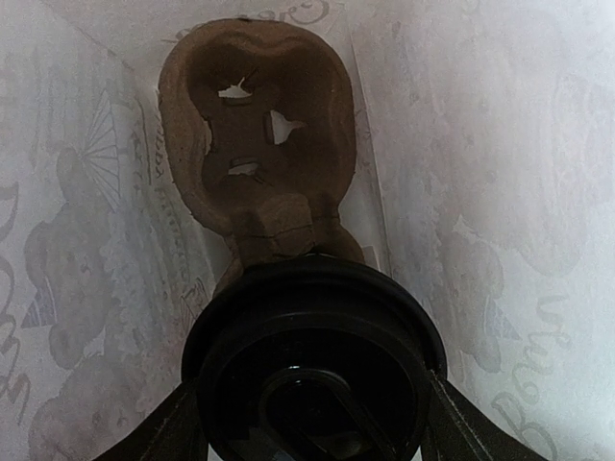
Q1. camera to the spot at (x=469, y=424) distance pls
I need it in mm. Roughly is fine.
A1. 63 mm

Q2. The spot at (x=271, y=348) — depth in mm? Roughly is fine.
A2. 80 mm

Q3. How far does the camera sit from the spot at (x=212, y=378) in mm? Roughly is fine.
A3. 80 mm

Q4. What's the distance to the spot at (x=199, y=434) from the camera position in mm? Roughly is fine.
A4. 85 mm

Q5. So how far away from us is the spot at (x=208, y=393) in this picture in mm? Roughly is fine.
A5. 80 mm

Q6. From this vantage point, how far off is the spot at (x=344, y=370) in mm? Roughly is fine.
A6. 81 mm

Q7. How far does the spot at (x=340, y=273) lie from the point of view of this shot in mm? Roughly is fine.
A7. 89 mm

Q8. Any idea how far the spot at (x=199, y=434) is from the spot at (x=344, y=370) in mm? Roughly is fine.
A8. 52 mm

